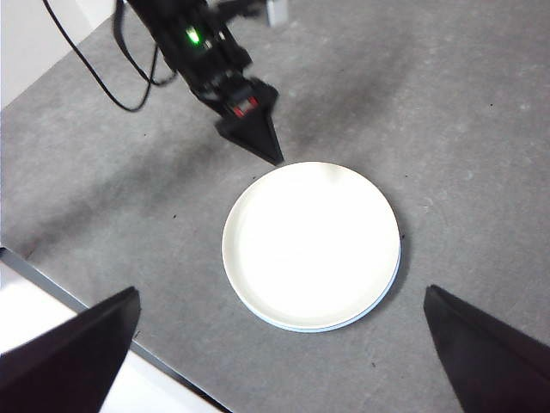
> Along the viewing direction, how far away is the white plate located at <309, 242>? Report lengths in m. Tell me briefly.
The white plate located at <309, 242> appears at a camera distance of 0.466 metres.
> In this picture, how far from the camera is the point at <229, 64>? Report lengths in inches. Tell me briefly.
The point at <229, 64> lies at roughly 13.4 inches from the camera.
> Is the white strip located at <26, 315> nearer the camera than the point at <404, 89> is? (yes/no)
yes
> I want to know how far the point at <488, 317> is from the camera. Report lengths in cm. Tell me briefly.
Looking through the camera, the point at <488, 317> is about 9.8 centimetres away.
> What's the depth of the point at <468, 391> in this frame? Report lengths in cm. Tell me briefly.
The distance from the camera to the point at <468, 391> is 9.8 centimetres.
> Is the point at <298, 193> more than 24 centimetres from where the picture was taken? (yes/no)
yes
